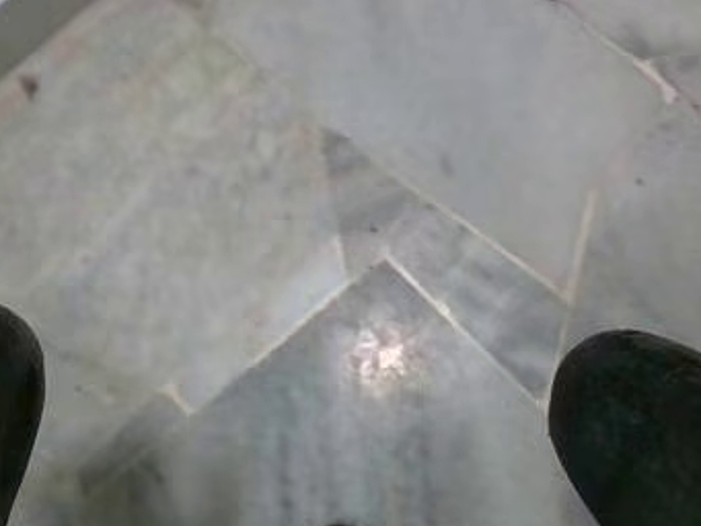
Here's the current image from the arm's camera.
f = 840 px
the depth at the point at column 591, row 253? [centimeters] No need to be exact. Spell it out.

sixty-nine centimetres

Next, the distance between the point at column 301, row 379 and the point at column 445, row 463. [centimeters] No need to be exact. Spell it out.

thirteen centimetres

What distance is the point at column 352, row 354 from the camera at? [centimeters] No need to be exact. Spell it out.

sixty-six centimetres

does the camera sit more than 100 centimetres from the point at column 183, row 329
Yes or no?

no

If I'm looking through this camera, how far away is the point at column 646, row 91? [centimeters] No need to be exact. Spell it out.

seventy-two centimetres

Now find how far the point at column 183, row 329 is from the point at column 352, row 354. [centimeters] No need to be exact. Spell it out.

thirteen centimetres

